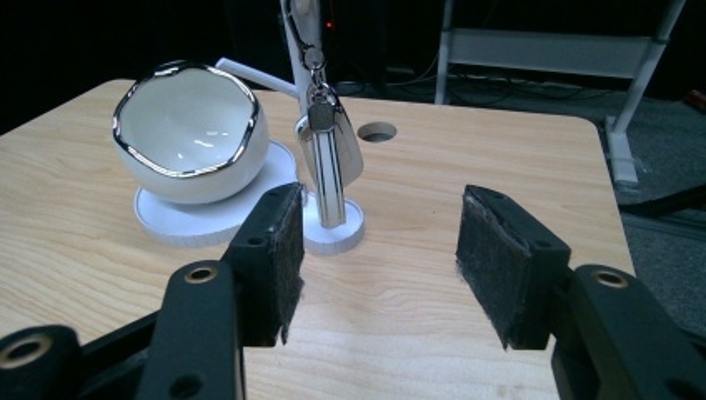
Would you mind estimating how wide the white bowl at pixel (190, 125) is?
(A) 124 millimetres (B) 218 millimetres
(A) 124 millimetres

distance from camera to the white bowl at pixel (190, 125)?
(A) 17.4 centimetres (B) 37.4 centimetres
(B) 37.4 centimetres

